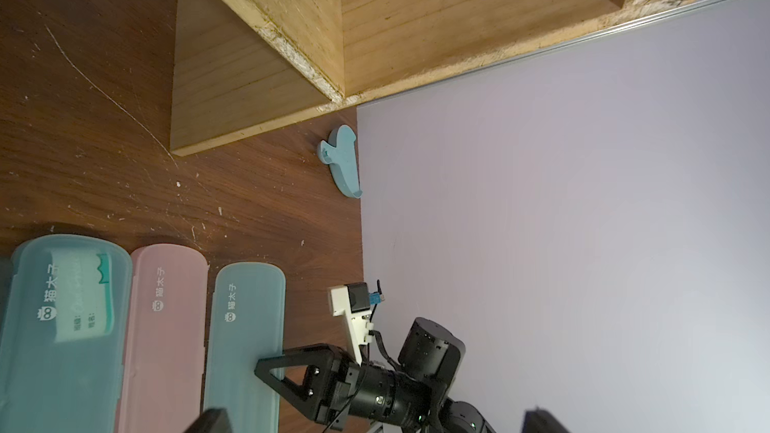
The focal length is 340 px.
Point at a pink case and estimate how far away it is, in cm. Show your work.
Position in the image: (167, 315)
Edges: (124, 370), (201, 378)
Size in the image = √((201 - 124)² + (378 - 370)²) = 77 px
Actual size ≈ 7.3 cm
Distance from the camera = focal length · actual size / size in the image = 340 · 7.3 / 77 = 32.2 cm
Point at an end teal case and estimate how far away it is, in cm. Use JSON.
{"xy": [47, 428], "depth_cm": 24.4}
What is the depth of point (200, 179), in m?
0.41
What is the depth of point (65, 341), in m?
0.26
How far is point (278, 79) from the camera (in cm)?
32.3
